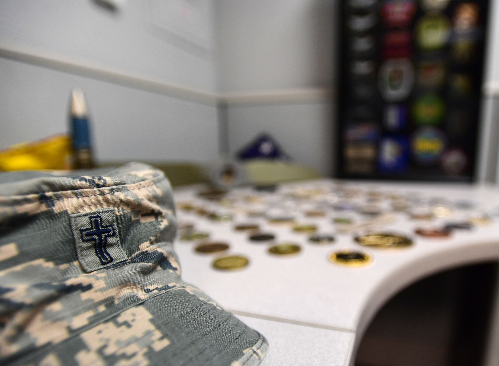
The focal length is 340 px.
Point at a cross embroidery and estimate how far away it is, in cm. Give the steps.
Location: (98, 237)
Edges: (92, 216), (106, 263)
Size in pixels = √((106 − 92)² + (263 − 216)²) = 49 px
Real size ≈ 2.6 cm
Distance = focal length × real size / size in pixels = 340 × 2.6 / 49 = 18.0 cm
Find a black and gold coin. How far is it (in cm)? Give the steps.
Location: (383, 240)
Edges: (354, 238), (411, 241)
Size in pixels = √((411 − 354)² + (241 − 238)²) = 57 px
Real size ≈ 6.1 cm
Distance = focal length × real size / size in pixels = 340 × 6.1 / 57 = 36.4 cm
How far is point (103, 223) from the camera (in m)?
0.180
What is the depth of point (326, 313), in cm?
23.5
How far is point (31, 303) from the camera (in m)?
0.147
